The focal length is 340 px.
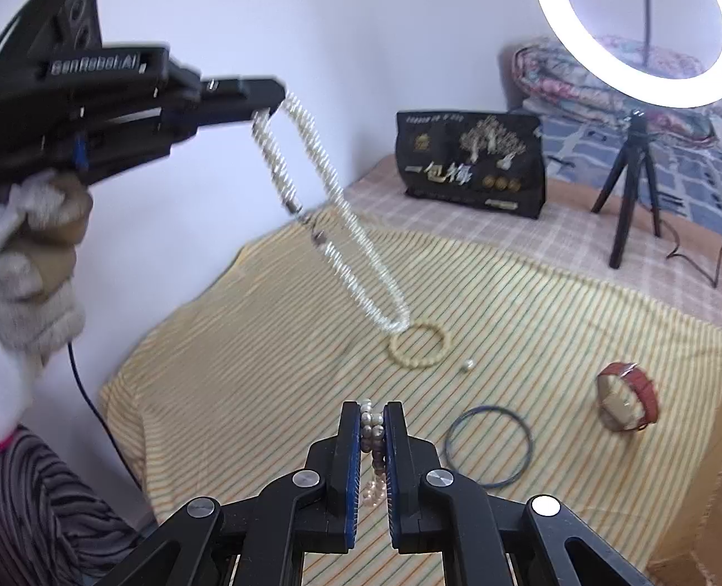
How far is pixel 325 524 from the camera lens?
0.203 ft

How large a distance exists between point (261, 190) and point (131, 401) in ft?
1.23

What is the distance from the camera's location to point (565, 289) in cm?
32.9

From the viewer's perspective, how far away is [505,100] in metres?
0.98

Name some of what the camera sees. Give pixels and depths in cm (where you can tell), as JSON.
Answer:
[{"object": "necklace", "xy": [347, 214]}, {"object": "multi-strand pearl bracelet", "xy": [373, 443]}, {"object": "striped cloth", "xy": [268, 354], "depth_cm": 36.3}, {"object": "cream bangle", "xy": [418, 346]}, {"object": "loose pearl", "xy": [468, 366], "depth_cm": 28.9}, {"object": "red-strap watch", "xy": [627, 402], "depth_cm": 21.7}]

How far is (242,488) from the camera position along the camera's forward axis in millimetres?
251

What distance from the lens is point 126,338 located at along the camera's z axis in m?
0.43

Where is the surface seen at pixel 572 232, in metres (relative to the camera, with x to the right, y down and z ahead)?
(0.290, -0.090, 0.405)

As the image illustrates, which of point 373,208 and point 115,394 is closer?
point 115,394

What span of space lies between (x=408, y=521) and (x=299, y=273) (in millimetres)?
412

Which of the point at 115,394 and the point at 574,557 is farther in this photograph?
the point at 115,394

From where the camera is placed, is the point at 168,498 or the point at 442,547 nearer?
the point at 442,547

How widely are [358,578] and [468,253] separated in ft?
1.21

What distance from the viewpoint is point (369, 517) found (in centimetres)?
21.4

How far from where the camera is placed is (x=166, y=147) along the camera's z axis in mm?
158

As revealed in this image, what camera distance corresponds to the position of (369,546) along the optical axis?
19.7 centimetres

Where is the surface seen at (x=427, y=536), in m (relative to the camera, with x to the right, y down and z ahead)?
(0.014, 0.052, 0.059)

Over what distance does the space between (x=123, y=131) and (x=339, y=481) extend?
193 mm
